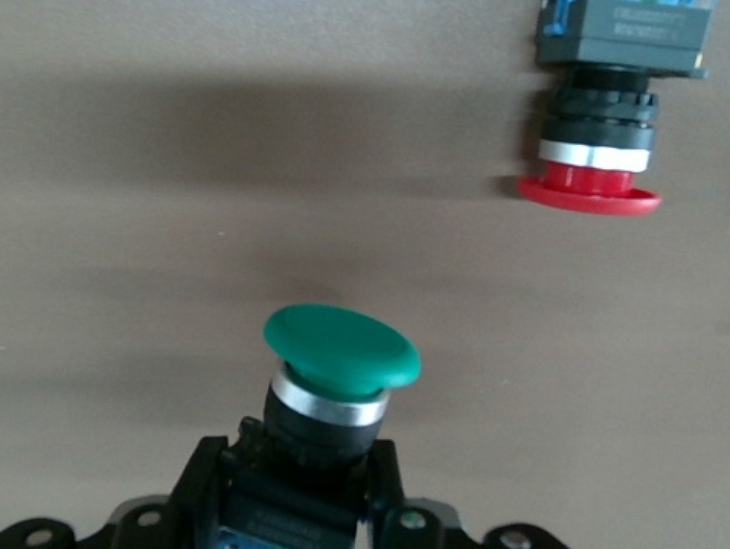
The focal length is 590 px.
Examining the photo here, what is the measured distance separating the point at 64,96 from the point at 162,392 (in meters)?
0.102

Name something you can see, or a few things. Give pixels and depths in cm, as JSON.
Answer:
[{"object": "green-capped button", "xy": [339, 351], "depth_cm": 14.3}]

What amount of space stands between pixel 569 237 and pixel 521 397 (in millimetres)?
62

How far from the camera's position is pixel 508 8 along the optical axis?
168 mm

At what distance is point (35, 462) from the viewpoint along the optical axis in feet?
0.692

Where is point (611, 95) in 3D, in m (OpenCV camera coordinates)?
(0.065, -0.047, 0.156)

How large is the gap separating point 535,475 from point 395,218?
0.394 feet

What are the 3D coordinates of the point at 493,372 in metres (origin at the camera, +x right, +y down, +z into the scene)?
(0.046, 0.035, 0.214)

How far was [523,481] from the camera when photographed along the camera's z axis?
0.234 metres

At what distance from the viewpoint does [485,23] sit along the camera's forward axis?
16.9cm

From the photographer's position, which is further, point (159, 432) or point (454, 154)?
point (159, 432)

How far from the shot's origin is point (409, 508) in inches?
4.78

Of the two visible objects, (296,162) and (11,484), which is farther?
(11,484)

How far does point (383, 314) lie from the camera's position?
7.91 inches

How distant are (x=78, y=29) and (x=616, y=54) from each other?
144 millimetres

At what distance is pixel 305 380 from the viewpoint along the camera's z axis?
0.471 feet

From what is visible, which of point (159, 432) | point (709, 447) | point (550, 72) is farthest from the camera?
point (709, 447)

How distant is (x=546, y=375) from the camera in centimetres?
21.7
